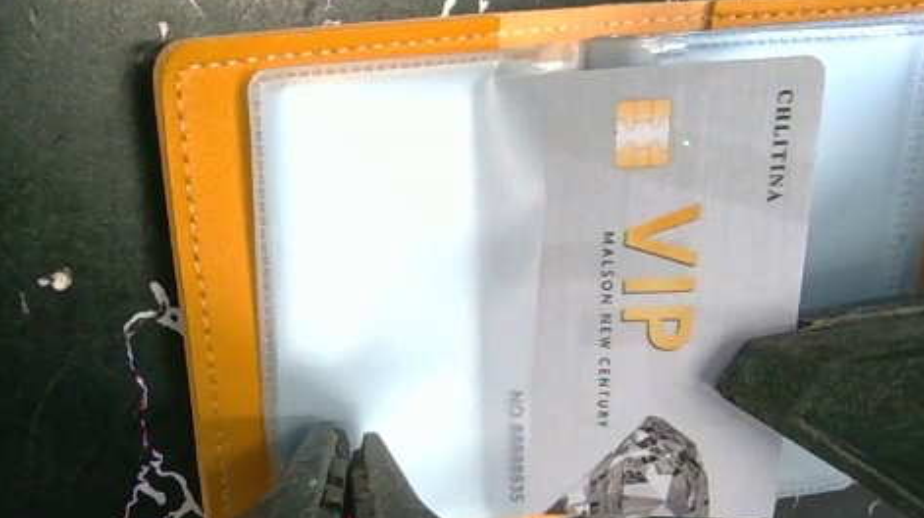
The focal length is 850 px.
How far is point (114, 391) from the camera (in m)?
0.135
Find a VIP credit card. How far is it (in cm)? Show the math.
Position in the image: (671, 144)
Edge pixels: (536, 299), (799, 286)
Span in the image = √((799 − 536)² + (299 − 286)²) = 263 px
Actual span ≈ 4.4 cm
Distance = focal length × actual span ÷ span in the image = 850 × 4.4 ÷ 263 = 14.2 cm
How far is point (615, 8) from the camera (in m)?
0.146
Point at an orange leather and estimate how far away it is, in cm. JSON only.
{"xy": [210, 65], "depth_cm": 12.0}
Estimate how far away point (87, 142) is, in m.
0.121
